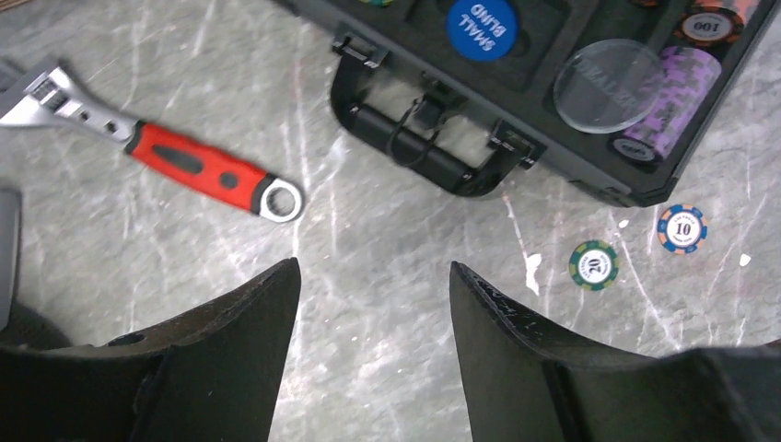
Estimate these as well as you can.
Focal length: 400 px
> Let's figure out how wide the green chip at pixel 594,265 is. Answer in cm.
4.0cm
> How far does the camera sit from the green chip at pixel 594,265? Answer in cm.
31.5cm
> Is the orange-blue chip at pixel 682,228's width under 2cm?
no
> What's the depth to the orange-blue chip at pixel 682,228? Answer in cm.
31.6cm
